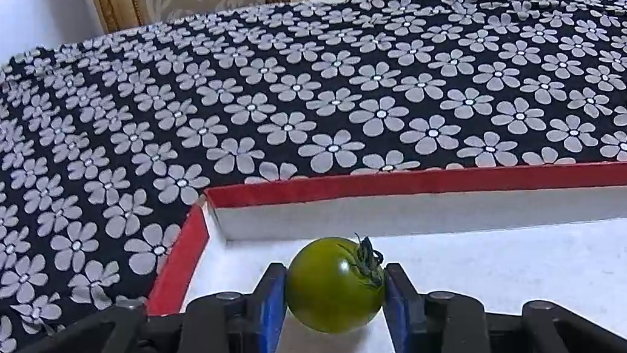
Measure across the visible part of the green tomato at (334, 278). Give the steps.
True span ≈ 3.1 cm
Opposite edges: (334, 237), (334, 333)
Span in the image = 333 - 237 = 96 px
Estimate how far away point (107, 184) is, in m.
0.28
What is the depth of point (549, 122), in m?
0.28
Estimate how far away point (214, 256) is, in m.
0.20
